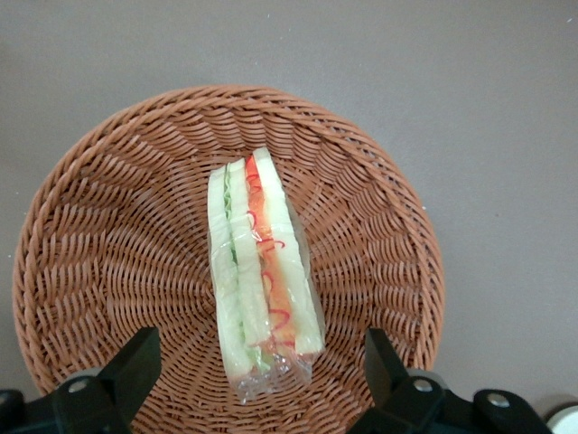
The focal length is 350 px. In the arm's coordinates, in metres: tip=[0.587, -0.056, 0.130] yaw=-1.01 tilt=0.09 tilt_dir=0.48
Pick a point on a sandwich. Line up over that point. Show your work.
Sandwich: pixel (263, 280)
Where the gripper would land: (265, 334)
Offset right in the image ≈ -0.001 m
Offset up in the image ≈ 0.021 m
Image right, in the arm's axes = (cos(yaw), sin(yaw)) = (cos(-1.01), sin(-1.01)) = (0.532, -0.847)
Image up, in the arm's axes = (-sin(yaw), cos(yaw)) = (0.847, 0.532)
Move = offset right × image right + offset up × image up = -0.001 × (0.532, -0.847) + 0.021 × (0.847, 0.532) = (0.017, 0.012) m
New position = tip + move = (0.587, -0.056) + (0.017, 0.012) = (0.604, -0.044) m
Distance to move = √(0.017² + 0.012²) = 0.021 m
Lined up to begin with (within 0.02 m)? 0.021 ≥ 0.02, so no
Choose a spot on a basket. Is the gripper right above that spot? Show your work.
Basket: pixel (100, 226)
Where the gripper would land: (265, 334)
Offset right in the image ≈ -0.132 m
Offset up in the image ≈ 0.042 m
Image right, in the arm's axes = (cos(yaw), sin(yaw)) = (cos(-1.01), sin(-1.01)) = (0.532, -0.847)
Image up, in the arm's axes = (-sin(yaw), cos(yaw)) = (0.847, 0.532)
Move = offset right × image right + offset up × image up = -0.132 × (0.532, -0.847) + 0.042 × (0.847, 0.532) = (-0.035, 0.134) m
New position = tip + move = (0.587, -0.056) + (-0.035, 0.134) = (0.552, 0.078) m
Distance to move = √((-0.035)² + 0.134²) = 0.138 m
Lined up (within 0.02 m)? 0.138 ≥ 0.02, so no
